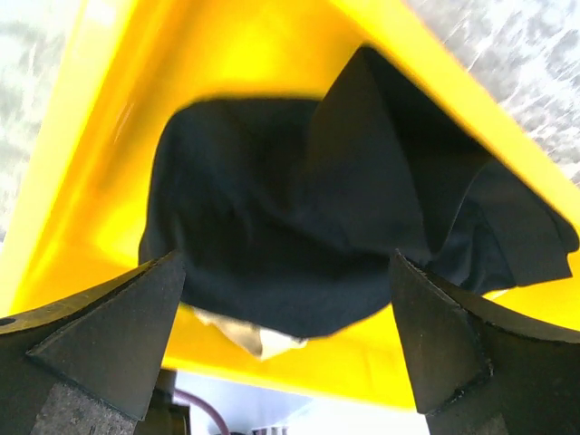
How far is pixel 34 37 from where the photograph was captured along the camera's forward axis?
0.155 m

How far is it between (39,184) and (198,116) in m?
0.073

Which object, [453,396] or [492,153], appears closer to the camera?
[453,396]

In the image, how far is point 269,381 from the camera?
278mm

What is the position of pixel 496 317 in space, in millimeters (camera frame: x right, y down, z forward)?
(45, 23, 80)

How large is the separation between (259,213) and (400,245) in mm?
70

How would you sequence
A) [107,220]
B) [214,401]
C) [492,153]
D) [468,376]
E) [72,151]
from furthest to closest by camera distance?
1. [214,401]
2. [107,220]
3. [492,153]
4. [72,151]
5. [468,376]

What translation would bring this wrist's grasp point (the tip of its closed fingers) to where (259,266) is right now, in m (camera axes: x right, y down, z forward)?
(-0.013, 0.007, 0.025)

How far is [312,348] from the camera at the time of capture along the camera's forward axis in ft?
1.037

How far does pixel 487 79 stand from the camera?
187 mm

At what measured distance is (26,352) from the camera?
0.212ft

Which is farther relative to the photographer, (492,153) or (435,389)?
(492,153)

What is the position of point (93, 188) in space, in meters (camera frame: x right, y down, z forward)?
(-0.117, -0.016, 0.203)

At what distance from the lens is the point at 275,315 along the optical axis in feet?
0.603

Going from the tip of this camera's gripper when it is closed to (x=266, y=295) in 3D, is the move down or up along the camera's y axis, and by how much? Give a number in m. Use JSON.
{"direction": "down", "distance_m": 0.021}

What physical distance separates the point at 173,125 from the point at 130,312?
104 millimetres

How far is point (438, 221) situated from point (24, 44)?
200mm

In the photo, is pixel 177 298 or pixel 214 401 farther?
pixel 214 401

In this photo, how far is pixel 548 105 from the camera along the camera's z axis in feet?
0.662

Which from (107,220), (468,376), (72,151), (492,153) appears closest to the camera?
(468,376)

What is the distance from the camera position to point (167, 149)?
0.175 m

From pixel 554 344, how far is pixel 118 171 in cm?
20.8

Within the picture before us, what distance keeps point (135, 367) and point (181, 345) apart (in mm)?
153

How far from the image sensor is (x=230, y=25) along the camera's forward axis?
0.508ft

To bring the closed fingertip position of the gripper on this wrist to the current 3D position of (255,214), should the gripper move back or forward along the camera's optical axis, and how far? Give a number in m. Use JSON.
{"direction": "forward", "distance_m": 0.032}

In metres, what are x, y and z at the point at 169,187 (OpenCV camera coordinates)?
(-0.064, -0.014, 0.178)

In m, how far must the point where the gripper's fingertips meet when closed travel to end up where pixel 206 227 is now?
0.053
